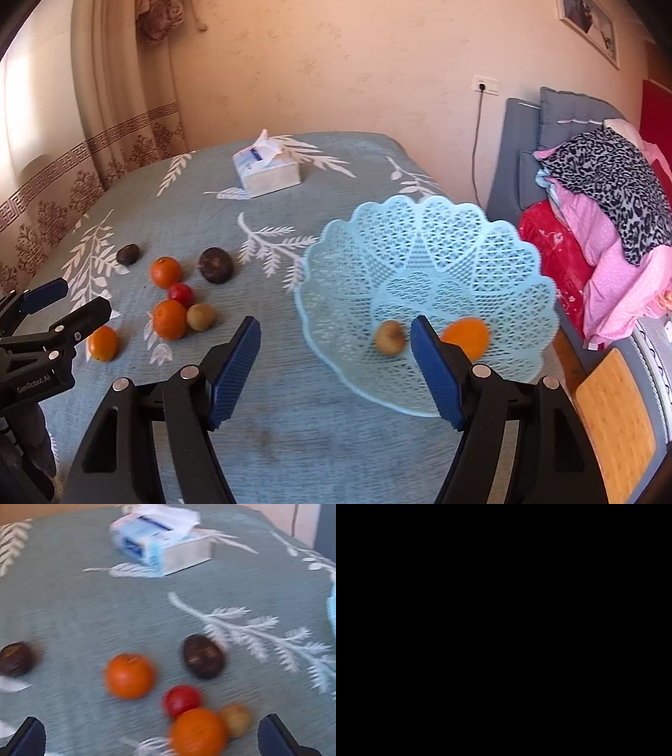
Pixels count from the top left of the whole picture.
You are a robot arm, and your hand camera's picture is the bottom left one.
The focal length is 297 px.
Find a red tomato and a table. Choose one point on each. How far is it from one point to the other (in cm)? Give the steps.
Red tomato: pixel (181, 699), depth ≈ 21.4 cm
Table: pixel (68, 609), depth ≈ 32.9 cm
Offset across the image ≈ 14.0 cm
Depth offset = 32.9 − 21.4 = 11.5 cm
Distance = √(offset across the image² + depth offset²) = √(14.0² + 11.5²) = 18.1 cm
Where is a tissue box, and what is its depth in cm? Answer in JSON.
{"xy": [160, 543], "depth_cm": 36.2}
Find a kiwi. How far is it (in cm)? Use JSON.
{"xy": [235, 718], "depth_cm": 20.0}
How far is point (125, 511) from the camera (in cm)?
52.3
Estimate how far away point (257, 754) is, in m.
0.199
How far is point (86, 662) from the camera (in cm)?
27.1
